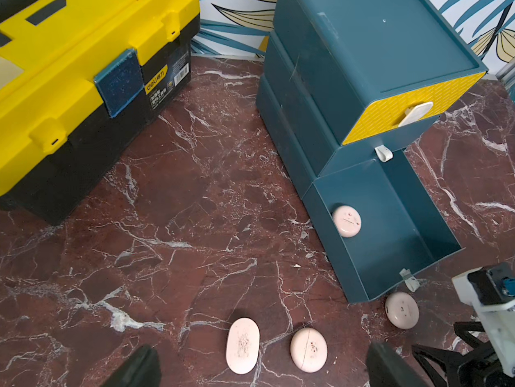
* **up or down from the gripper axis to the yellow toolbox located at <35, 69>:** up
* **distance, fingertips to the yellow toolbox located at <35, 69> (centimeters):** 32.5
